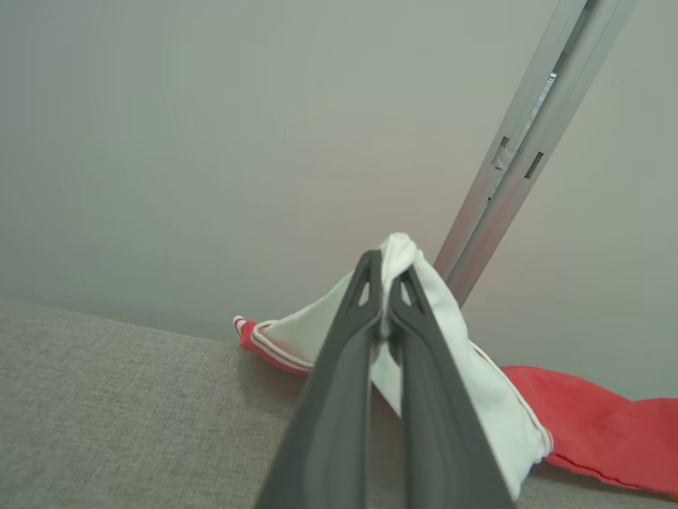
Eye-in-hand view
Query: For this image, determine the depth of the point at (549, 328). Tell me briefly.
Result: Somewhere near 532 mm.
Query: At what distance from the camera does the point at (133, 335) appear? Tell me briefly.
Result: Close to 232 mm.
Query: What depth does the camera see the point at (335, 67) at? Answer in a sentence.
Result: That's 353 mm.
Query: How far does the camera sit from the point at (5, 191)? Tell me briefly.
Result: About 422 mm from the camera.
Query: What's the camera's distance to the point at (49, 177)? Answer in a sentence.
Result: I'd say 413 mm.
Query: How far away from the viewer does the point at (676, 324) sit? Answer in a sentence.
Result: It's roughly 533 mm from the lens.
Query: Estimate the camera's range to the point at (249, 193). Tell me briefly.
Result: Looks like 422 mm.
